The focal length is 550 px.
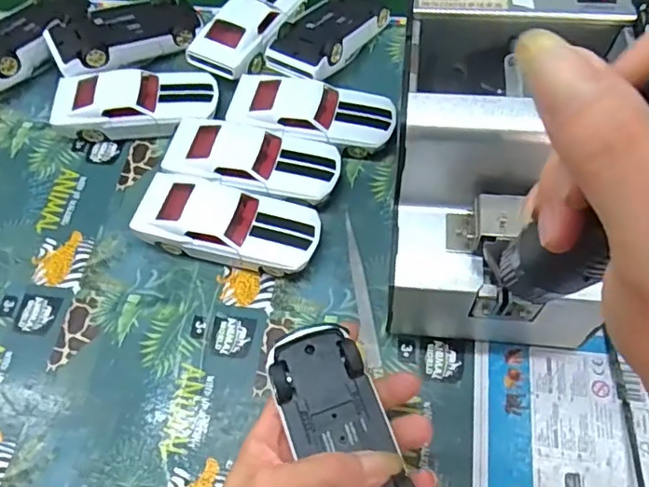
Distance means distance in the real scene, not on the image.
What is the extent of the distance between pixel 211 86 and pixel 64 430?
0.277 m

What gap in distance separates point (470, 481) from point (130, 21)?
1.447 ft

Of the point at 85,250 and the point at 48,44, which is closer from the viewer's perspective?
the point at 85,250

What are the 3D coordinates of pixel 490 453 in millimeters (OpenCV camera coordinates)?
(100, 126, 330)

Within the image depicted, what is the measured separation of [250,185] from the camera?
0.400m

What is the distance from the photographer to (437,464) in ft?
1.081

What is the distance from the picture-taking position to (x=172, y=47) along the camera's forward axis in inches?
19.45

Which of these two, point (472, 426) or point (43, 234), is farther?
point (43, 234)

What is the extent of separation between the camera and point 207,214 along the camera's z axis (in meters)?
0.383

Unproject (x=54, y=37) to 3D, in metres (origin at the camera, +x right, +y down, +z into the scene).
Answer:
(-0.223, -0.170, 0.466)

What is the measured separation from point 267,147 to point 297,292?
0.111 m

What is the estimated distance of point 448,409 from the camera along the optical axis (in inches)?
13.54

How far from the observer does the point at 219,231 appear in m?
0.377

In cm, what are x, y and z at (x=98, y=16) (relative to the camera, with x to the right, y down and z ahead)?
(-19.1, -19.3, 47.7)

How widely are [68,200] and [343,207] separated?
0.214m

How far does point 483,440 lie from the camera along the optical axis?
0.333 metres

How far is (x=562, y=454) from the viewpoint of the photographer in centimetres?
32.6

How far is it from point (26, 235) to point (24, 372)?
107 mm

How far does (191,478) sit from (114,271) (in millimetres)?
157

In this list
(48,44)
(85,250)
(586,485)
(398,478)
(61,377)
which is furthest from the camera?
(48,44)

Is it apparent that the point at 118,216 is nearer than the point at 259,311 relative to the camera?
No

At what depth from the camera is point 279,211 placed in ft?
1.299

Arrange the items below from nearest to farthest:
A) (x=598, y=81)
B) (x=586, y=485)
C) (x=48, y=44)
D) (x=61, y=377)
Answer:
(x=598, y=81), (x=586, y=485), (x=61, y=377), (x=48, y=44)
